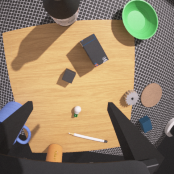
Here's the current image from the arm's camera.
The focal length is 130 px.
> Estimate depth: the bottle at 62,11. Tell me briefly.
The bottle at 62,11 sits 17.7 cm from the camera.
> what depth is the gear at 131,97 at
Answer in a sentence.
The camera sees the gear at 131,97 at a depth of 37.5 cm.
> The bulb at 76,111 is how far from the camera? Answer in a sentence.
From the viewpoint of this photo, the bulb at 76,111 is 37.2 cm away.
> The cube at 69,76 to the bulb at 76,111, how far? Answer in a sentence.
In the real scene, the cube at 69,76 and the bulb at 76,111 are separated by 10.8 cm, point to point.
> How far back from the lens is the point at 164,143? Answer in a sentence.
The camera sees the point at 164,143 at a depth of 150.3 cm.
